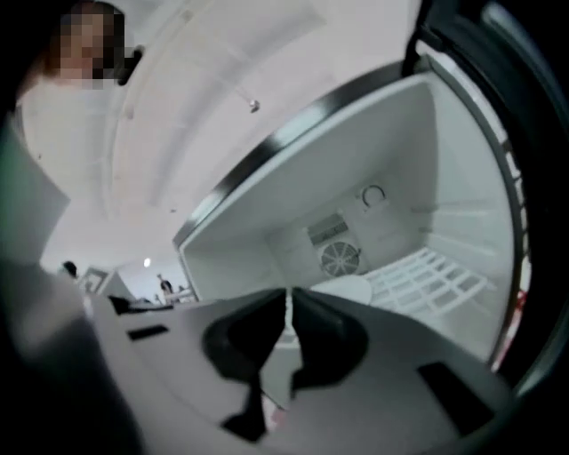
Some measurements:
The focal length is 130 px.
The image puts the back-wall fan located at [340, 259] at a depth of 27.1cm.
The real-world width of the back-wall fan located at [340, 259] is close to 8.0cm.
